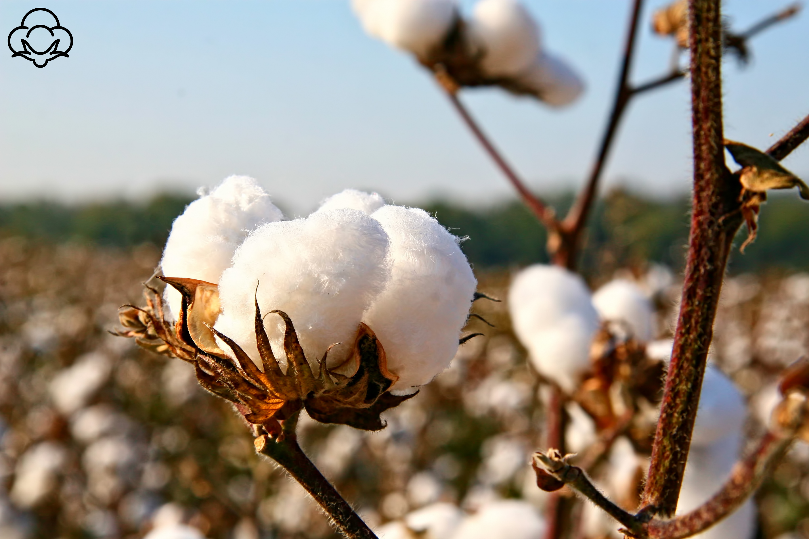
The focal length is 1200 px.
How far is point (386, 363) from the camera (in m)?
0.27
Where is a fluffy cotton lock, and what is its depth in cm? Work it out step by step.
Location: (421, 295)
Endpoints: (421, 209), (421, 384)
Size in the image = 384 - 209 = 175 px
Actual size ~ 4.0 cm
Distance from the camera = focal length * actual size / size in the image = 1200 * 4.0 / 175 = 27.4 cm
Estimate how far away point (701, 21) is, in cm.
26.3
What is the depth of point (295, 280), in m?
0.27
